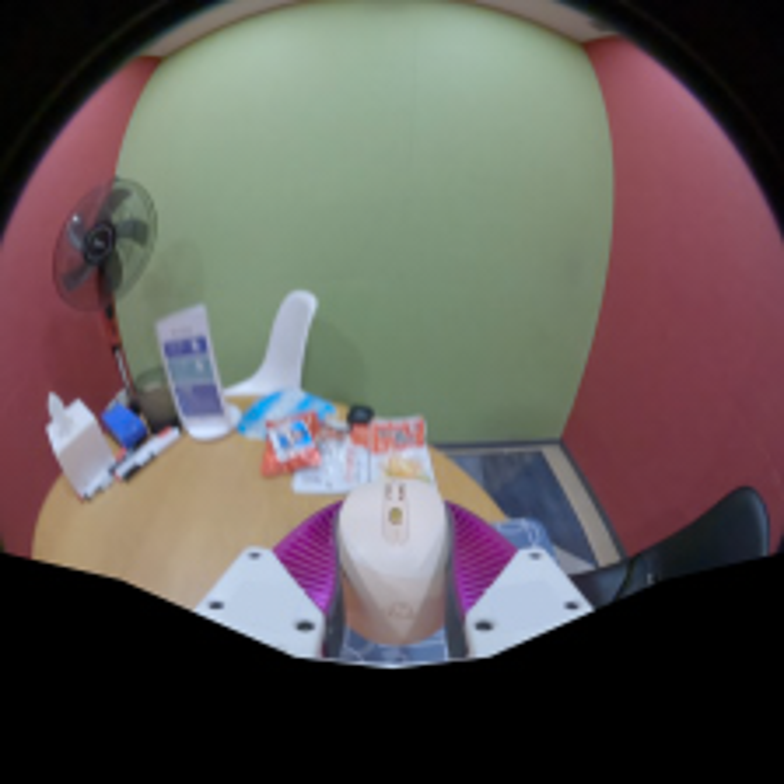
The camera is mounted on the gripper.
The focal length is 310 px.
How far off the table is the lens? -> 11.7 inches.
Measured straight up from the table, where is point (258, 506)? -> 0.0 inches.
